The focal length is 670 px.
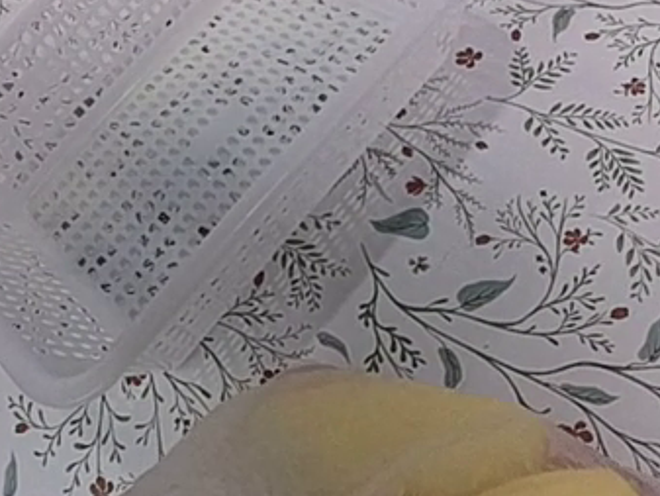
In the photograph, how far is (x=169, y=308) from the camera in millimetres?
276

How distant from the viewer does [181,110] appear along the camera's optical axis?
455 mm

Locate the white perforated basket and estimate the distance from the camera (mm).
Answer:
[194,93], 460 mm

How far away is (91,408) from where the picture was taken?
1.244 feet

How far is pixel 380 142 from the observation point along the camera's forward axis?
0.405m

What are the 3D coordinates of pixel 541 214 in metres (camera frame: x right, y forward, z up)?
(0.117, 0.358, 0.019)

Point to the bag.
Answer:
(273, 485)

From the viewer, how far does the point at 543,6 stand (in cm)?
41.8

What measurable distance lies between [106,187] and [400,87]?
0.688 feet

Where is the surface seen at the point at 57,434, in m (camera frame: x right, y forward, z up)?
(-0.169, 0.378, -0.113)

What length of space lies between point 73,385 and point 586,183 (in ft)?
0.943

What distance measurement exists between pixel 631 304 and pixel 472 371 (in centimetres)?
9.2

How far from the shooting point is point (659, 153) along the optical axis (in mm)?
354

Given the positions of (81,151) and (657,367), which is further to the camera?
(81,151)

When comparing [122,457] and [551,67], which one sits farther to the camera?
[551,67]

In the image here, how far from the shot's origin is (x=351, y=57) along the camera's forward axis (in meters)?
0.435

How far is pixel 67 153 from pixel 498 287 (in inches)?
12.68

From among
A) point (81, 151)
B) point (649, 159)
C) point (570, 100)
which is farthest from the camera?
point (81, 151)

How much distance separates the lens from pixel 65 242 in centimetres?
43.3
